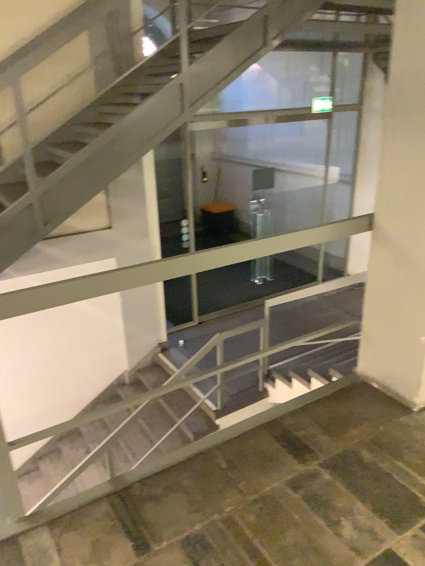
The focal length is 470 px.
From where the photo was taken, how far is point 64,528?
1.73m

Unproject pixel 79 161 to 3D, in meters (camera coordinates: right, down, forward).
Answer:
(-1.00, -0.88, 3.58)

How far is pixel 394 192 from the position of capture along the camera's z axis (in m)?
2.13

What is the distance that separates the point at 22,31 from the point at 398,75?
385 centimetres

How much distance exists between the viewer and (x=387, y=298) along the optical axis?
7.46 feet

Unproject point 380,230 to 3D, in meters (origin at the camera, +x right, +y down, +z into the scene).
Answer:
(0.81, -0.22, 2.25)

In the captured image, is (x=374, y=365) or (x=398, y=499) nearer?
(x=398, y=499)

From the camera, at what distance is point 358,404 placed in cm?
232

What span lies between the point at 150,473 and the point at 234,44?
3.55 meters

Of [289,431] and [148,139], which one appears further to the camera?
[148,139]

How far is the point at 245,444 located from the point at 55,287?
1.11 metres

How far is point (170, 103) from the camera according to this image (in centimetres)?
381

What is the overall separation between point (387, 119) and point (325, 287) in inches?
87.5

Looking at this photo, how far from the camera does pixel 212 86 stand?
392 centimetres

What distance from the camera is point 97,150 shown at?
3598 millimetres

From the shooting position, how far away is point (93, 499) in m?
1.84

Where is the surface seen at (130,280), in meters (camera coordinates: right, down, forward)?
(-0.28, 0.01, 1.63)

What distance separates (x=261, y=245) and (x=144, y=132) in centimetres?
221

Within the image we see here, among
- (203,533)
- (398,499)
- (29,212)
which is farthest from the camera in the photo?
(29,212)

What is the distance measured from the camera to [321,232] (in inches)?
82.4

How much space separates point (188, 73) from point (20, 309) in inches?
116

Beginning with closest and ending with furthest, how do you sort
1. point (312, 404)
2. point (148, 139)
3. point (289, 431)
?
point (289, 431)
point (312, 404)
point (148, 139)
